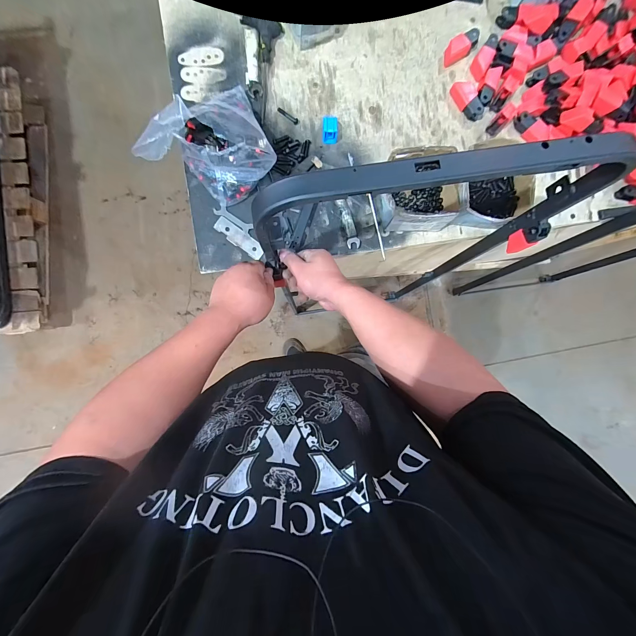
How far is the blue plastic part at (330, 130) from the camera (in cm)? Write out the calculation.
Opposite edges: (330, 116), (329, 144)
Actual span: about 6.3 cm
Span in the image = sqrt((330 - 329)^2 + (144 - 116)^2) = 28 px
Focal length: about 290 px
Depth = focal length * actual span / span in the image = 290 * 6.3 / 28 = 65.2 cm
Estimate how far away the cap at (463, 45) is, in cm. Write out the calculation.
Opposite edges: (442, 58), (480, 33)
Actual span: about 10.0 cm
Span in the image = sqrt((480 - 442)^2 + (58 - 33)^2) = 45 px
Depth = focal length * actual span / span in the image = 290 * 10.0 / 45 = 64.4 cm
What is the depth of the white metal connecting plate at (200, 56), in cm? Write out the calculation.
Opposite edges: (178, 56), (224, 56)
Actual span: about 10.0 cm
Span in the image = 224 - 178 = 46 px
Depth = focal length * actual span / span in the image = 290 * 10.0 / 46 = 63.0 cm
